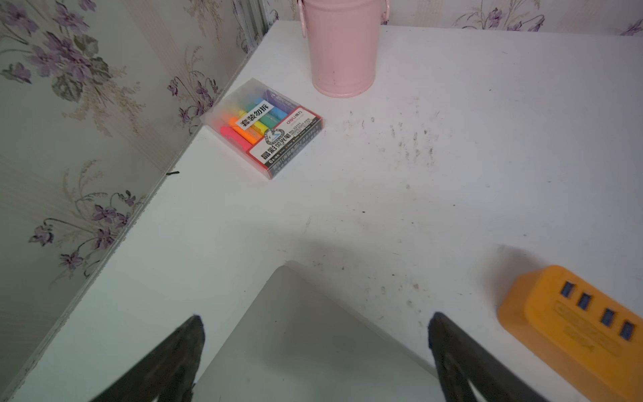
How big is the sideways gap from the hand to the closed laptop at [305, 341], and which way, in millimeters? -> About 11mm to the left, I think.
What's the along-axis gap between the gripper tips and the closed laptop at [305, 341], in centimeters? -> The closed laptop at [305, 341] is 5.0cm ahead.
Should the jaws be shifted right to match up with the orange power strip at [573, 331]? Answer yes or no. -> yes
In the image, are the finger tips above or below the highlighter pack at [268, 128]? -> The finger tips appear below the highlighter pack at [268, 128] in the image.
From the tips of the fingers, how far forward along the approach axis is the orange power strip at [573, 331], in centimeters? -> 2.7cm.
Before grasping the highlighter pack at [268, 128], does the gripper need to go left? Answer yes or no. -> yes
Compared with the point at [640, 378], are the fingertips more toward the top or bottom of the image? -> The fingertips are closer to the top edge than the point at [640, 378].
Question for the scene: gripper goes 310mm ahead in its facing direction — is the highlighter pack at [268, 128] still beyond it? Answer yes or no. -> no
